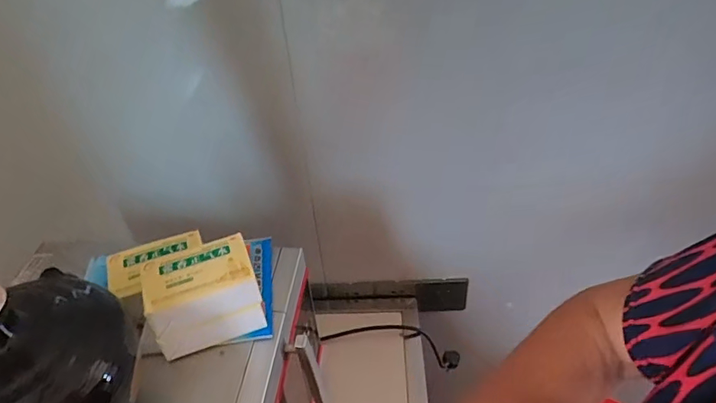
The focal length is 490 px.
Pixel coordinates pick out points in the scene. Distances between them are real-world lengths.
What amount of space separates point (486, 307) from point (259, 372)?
527 mm

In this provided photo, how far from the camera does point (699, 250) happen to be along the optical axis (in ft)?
0.943

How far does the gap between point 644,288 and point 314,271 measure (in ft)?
2.009

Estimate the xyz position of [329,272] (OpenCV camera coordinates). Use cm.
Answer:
(-5.1, 12.6, 86.8)

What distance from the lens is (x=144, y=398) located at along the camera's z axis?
475 mm

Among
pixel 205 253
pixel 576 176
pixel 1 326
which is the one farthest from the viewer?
pixel 576 176

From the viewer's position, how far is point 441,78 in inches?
20.02

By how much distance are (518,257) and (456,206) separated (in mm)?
170

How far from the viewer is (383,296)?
90.0 centimetres

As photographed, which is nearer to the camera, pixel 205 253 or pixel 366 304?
pixel 205 253

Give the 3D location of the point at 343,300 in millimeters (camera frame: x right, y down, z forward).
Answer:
(-26, 181, 894)

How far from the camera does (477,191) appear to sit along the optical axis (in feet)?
2.383

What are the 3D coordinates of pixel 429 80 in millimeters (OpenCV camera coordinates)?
(75, -126, 511)

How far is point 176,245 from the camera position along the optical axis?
56.0cm

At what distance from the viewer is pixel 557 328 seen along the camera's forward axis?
352mm

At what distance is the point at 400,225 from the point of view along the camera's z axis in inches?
31.11

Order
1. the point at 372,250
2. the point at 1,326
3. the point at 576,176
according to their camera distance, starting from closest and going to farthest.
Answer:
the point at 1,326 → the point at 576,176 → the point at 372,250

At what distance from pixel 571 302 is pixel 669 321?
89 millimetres

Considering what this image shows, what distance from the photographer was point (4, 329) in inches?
14.20

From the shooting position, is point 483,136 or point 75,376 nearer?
point 75,376

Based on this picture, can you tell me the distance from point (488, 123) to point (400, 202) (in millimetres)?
199

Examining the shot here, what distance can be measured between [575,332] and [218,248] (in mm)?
337
